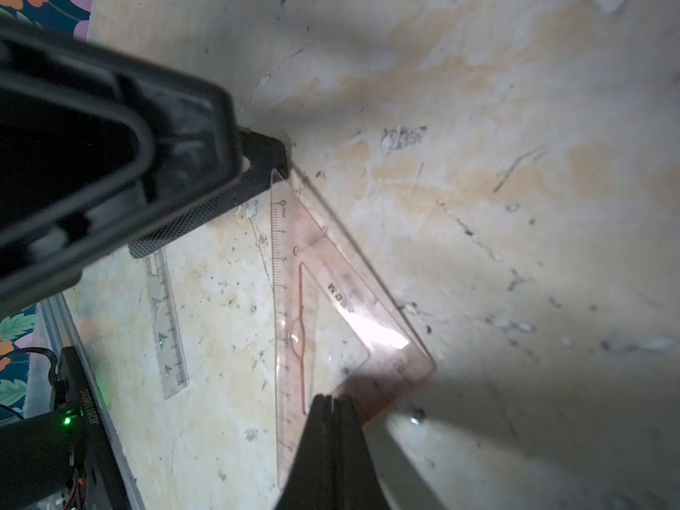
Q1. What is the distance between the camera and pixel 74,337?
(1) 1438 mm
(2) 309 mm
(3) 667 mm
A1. 2

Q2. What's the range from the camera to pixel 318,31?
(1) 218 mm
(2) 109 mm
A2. 2

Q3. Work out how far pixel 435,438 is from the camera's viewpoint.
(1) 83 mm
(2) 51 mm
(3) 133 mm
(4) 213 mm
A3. 1

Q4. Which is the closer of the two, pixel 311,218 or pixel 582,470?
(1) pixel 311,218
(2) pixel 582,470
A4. 2

